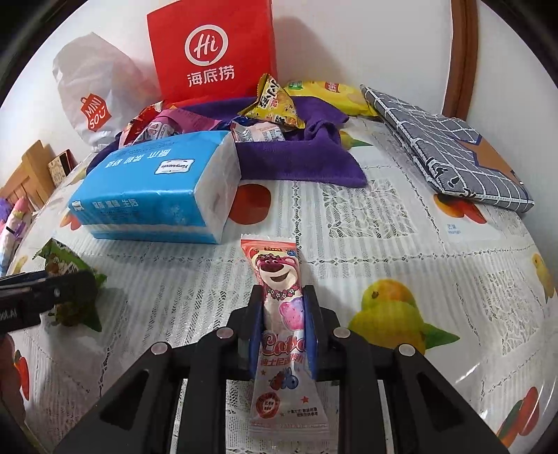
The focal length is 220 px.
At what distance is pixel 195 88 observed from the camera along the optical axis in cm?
30.5

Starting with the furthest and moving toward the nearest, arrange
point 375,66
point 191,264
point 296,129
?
point 375,66, point 296,129, point 191,264

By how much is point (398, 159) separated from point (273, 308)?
0.236m

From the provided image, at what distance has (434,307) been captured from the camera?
11.3 cm

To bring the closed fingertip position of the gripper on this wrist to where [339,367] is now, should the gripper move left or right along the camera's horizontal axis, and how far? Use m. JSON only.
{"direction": "right", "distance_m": 0.018}

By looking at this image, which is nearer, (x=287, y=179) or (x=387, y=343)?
(x=387, y=343)

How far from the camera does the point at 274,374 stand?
3.19 inches

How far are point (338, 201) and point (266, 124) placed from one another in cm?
13.9

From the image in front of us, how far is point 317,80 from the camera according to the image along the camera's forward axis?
38.9cm

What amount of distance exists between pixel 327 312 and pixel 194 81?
42.3cm

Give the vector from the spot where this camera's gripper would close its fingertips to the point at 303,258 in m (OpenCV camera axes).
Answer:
(0.013, -0.022, 0.017)

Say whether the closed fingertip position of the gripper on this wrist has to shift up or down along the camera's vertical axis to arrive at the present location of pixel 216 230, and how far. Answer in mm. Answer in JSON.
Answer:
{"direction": "up", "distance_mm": 41}

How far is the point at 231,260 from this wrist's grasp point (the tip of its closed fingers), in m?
0.046

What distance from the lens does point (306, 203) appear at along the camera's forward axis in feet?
0.595

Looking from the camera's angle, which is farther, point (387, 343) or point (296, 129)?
point (296, 129)

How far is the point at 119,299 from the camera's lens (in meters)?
0.123

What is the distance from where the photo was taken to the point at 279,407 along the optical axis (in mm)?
68

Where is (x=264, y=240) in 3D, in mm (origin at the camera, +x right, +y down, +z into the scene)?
(-12, 2, 141)

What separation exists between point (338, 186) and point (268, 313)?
0.141m

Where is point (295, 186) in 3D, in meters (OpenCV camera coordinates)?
(0.011, -0.048, 0.197)

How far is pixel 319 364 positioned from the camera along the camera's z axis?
0.065 m

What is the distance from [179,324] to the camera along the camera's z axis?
115 mm

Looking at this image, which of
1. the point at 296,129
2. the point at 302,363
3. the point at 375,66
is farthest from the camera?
the point at 375,66

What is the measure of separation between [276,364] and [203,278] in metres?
0.079

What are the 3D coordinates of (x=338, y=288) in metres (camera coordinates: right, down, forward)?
(0.034, 0.032, 0.130)

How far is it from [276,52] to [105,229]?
0.468 metres

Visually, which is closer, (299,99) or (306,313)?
(306,313)
